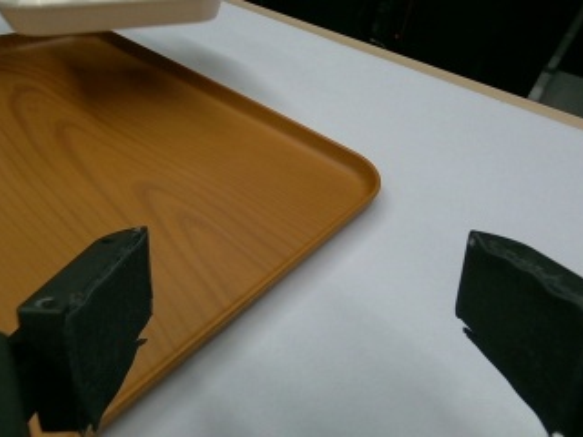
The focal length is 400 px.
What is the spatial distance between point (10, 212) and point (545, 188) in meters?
0.358

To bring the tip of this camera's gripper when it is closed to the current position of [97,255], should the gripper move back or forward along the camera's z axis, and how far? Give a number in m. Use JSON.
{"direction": "back", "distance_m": 0.033}

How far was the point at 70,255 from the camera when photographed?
7.69 inches

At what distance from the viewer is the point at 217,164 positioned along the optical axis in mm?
269

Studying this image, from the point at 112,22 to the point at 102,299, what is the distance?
0.963 feet

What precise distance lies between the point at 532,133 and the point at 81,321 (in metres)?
0.399

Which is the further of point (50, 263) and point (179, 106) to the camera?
point (179, 106)

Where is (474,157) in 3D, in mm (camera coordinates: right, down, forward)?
(145, -49, 323)

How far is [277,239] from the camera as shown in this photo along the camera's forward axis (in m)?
0.225

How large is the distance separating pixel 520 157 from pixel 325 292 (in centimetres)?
22.7

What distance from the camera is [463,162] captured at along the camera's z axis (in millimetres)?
316

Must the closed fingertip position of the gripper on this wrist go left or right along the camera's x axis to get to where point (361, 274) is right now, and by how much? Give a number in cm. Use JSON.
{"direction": "right", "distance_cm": 3.7}

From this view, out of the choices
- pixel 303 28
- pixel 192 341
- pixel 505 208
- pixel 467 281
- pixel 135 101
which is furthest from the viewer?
pixel 303 28

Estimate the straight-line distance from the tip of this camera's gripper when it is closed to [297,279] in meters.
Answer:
0.102

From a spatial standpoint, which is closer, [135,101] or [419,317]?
[419,317]

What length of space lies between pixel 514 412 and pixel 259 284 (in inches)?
4.83

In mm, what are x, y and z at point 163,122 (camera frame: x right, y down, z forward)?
(-99, -74, 298)

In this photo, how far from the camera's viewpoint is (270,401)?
0.534ft

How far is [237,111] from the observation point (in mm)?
324

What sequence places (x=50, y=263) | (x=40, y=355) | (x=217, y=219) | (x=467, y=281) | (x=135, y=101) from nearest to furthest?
(x=40, y=355) → (x=467, y=281) → (x=50, y=263) → (x=217, y=219) → (x=135, y=101)

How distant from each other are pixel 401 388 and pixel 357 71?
33.6 centimetres

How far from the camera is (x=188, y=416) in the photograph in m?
0.153

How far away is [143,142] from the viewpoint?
0.276m

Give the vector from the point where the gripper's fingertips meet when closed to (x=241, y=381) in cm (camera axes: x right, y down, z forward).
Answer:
(-2.3, 6.3, 5.4)

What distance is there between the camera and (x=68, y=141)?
266 millimetres

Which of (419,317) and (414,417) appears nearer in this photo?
(414,417)

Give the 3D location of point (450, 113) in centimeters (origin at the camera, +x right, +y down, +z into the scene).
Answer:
(14.6, -9.7, 37.4)
